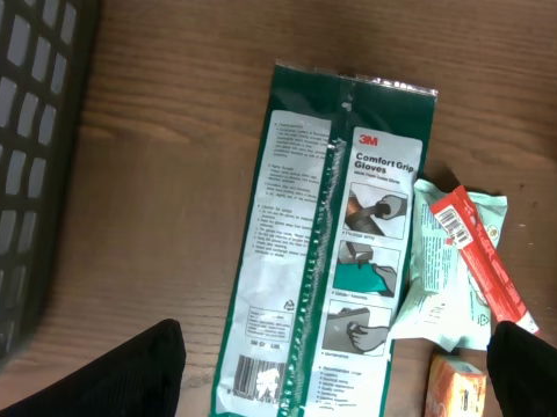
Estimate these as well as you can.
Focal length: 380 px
- The red stick packet within 4 inches of the fingers' ends?
- no
